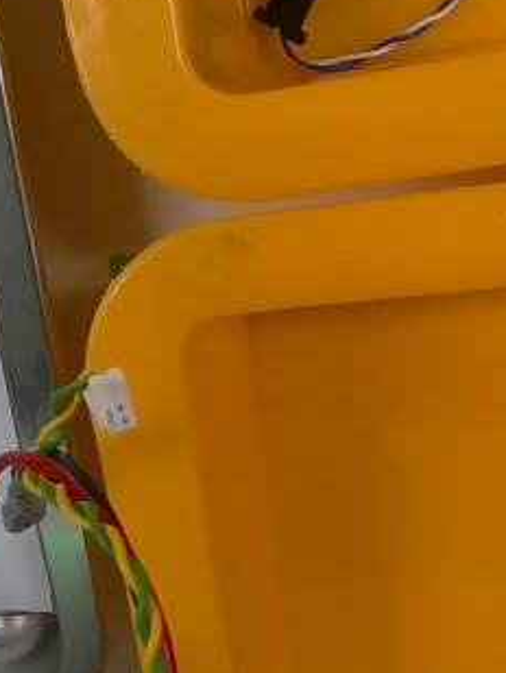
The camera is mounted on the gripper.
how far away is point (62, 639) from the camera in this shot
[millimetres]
Somewhere near 197 mm.

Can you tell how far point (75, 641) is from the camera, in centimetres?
Its depth is about 19.7 cm.

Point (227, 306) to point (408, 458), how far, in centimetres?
9.0 cm or so.

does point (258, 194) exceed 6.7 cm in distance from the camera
Yes.

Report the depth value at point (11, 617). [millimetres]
Maybe 225 mm.

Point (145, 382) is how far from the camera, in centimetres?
I'd say 13.9 cm.

